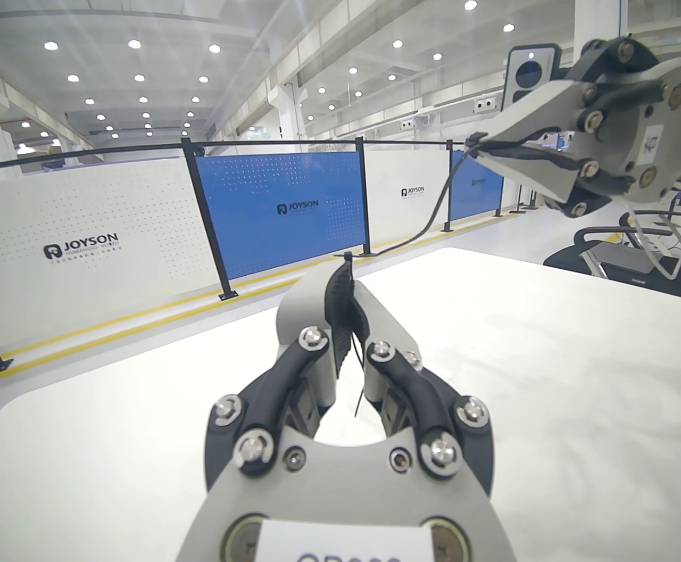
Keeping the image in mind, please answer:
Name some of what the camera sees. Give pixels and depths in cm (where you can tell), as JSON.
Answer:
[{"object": "table", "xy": [532, 372], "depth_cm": 29.9}, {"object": "zip tie", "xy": [438, 205]}]

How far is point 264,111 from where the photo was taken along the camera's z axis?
5324 mm

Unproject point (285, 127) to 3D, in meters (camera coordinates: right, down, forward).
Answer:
(-1.194, -2.996, 4.875)

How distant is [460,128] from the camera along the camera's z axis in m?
5.224

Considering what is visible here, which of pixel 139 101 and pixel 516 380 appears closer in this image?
pixel 516 380

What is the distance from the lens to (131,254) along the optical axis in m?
1.606

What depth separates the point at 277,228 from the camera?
6.989ft

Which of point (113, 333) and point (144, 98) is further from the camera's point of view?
point (144, 98)

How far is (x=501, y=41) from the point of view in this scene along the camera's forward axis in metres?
4.066

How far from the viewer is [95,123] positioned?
4.757 m

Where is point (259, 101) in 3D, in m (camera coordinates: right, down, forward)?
(-1.845, -3.766, 5.179)

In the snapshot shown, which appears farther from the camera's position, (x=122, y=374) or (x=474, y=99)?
(x=474, y=99)

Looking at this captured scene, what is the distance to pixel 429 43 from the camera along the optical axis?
4237 millimetres

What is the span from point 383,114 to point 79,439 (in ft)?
21.418

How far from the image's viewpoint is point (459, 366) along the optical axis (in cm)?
32.2

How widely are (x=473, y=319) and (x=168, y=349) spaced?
0.505 meters

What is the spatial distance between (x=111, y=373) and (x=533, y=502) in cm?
52.7

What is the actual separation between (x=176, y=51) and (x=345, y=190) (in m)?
4.085
